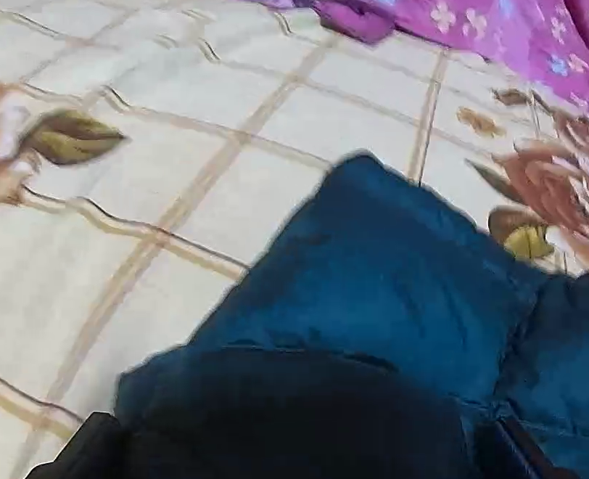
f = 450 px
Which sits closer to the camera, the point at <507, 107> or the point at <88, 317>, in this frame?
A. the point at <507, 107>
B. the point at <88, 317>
B
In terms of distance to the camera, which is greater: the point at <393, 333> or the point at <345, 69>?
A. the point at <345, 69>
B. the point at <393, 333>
A
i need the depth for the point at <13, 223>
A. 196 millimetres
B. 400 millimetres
A
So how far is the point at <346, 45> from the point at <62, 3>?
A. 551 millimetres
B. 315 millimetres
B
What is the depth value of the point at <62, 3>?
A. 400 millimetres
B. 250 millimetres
A
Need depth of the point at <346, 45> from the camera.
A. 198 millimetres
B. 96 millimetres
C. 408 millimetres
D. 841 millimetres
C
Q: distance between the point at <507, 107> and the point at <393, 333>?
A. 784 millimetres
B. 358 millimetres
B
